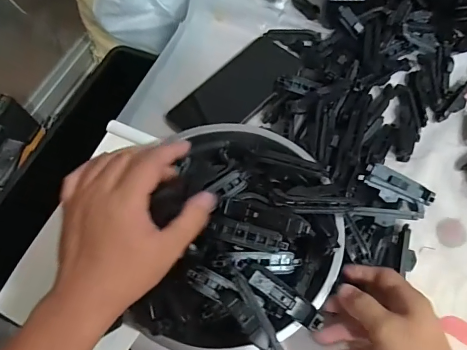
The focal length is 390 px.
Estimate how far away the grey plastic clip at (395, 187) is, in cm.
39.9
